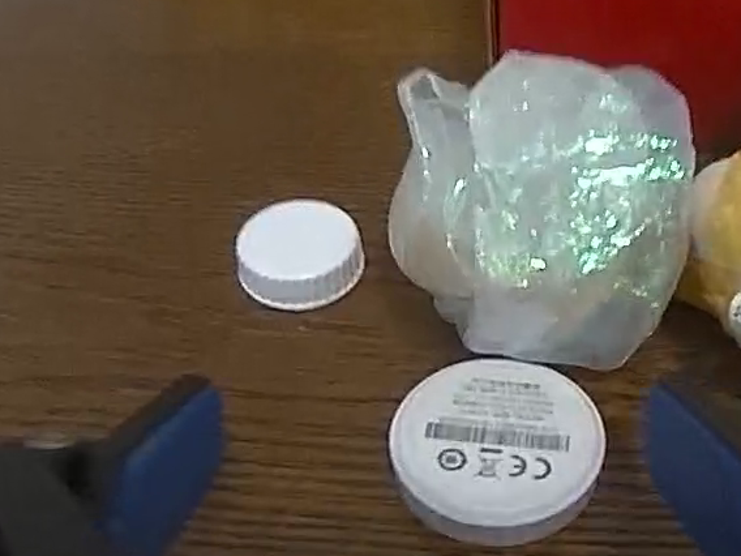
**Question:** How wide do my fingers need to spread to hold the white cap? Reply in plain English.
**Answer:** Approximately 3.0 cm.

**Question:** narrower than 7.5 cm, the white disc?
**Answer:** yes

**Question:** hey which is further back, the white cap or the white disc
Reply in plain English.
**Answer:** That's the white cap.

